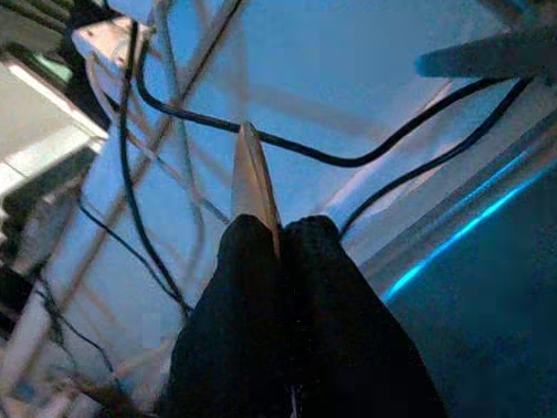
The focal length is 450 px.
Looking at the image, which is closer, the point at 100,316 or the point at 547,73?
the point at 547,73

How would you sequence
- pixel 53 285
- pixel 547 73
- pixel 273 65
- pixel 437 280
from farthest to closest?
pixel 53 285, pixel 273 65, pixel 437 280, pixel 547 73

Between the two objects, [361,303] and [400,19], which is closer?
[361,303]

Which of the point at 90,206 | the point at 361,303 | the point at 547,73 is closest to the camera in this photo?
the point at 361,303

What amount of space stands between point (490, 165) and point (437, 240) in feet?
0.185

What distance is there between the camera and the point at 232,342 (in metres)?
0.062

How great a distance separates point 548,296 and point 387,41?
19.8cm

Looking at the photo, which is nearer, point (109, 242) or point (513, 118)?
point (513, 118)

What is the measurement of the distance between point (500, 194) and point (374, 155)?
0.255 ft

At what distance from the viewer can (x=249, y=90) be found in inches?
14.38

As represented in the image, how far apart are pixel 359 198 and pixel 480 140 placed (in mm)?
108

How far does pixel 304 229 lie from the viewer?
9.0 centimetres

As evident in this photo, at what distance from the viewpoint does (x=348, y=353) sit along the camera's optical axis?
0.210 feet

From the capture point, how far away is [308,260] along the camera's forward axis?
8.0 cm

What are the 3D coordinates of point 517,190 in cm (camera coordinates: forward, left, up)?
(25.2, -13.3, 1.0)

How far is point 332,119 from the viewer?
0.362 m

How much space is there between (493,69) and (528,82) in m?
0.087

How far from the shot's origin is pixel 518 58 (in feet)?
0.718

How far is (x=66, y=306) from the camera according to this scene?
588 mm

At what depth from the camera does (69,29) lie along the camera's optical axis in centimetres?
39.0

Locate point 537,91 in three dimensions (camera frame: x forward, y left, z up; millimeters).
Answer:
(282, -162, 74)

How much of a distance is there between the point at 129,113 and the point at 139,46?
56 mm

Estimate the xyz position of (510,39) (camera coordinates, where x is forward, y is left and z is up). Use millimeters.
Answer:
(213, -110, 81)
